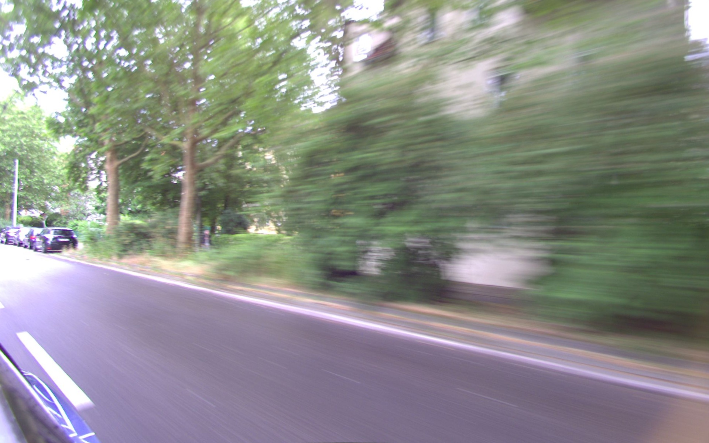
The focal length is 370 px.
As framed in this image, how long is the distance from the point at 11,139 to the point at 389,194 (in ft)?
187

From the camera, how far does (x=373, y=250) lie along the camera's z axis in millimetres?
6014

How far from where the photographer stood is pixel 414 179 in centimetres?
521

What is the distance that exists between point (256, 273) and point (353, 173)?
4623mm

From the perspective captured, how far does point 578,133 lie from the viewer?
402cm

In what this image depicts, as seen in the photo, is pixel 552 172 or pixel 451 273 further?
pixel 451 273

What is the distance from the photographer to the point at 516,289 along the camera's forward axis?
10.3m

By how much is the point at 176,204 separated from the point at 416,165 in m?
23.7

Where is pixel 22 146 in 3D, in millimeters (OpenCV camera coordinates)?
(-38233, -8349, 43140)

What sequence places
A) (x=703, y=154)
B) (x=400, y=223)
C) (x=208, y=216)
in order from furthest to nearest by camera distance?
(x=208, y=216), (x=400, y=223), (x=703, y=154)

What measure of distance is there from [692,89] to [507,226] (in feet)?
6.81

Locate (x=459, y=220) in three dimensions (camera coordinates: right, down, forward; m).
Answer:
(1.48, 0.00, 4.93)

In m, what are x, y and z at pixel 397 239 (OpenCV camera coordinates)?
(0.66, 0.25, 5.08)

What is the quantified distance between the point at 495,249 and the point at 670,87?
227 cm

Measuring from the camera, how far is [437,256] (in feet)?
18.6

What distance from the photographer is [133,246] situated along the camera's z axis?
45.5ft

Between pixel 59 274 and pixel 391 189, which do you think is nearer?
pixel 391 189

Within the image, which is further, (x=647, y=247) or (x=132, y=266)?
(x=132, y=266)

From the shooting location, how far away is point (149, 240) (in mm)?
14337

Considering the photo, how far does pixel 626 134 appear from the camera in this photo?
3.60 metres

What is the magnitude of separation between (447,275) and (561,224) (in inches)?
80.5

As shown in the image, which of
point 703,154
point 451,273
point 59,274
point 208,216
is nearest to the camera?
point 703,154

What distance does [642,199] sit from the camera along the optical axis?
3.50 m
